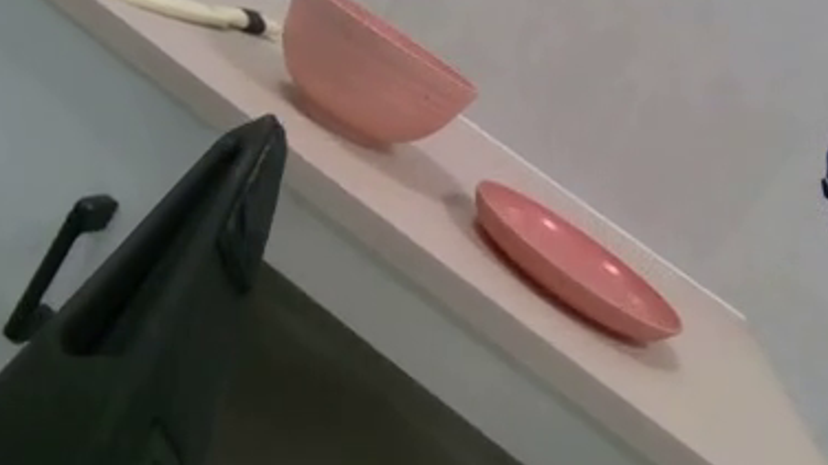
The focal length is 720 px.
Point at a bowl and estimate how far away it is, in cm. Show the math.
Position in the image: (382, 89)
Opposite edges: (284, 22), (437, 130)
Size in the image = sqrt((437 - 284)^2 + (130 - 22)^2) = 187 px
True size: about 12.3 cm
Depth = focal length * true size / size in the image = 720 * 12.3 / 187 = 47.4 cm
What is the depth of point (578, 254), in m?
0.55
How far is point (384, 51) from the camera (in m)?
0.43
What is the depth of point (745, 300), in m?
0.90
